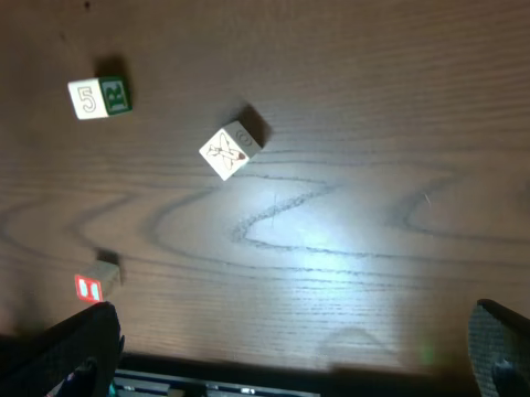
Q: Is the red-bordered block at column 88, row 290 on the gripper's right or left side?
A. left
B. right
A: A.
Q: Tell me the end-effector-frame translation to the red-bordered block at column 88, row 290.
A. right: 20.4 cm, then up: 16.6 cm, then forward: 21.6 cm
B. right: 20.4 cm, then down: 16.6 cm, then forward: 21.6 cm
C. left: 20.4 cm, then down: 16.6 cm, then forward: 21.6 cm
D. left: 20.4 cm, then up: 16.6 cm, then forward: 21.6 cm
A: C.
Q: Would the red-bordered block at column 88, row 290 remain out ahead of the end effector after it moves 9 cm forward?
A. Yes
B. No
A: A.
